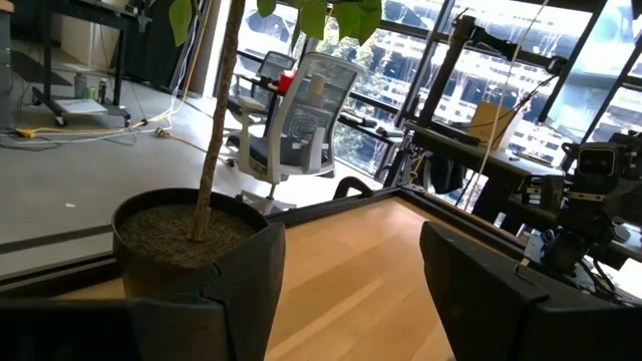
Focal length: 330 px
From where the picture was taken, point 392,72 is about 11 ft away.
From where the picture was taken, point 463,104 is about 10 ft away.
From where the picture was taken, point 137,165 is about 9 ft away.
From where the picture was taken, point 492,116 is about 4 ft away.
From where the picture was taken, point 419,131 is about 4 ft away.
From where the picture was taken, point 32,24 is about 10 ft away.
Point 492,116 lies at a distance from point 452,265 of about 4 ft.
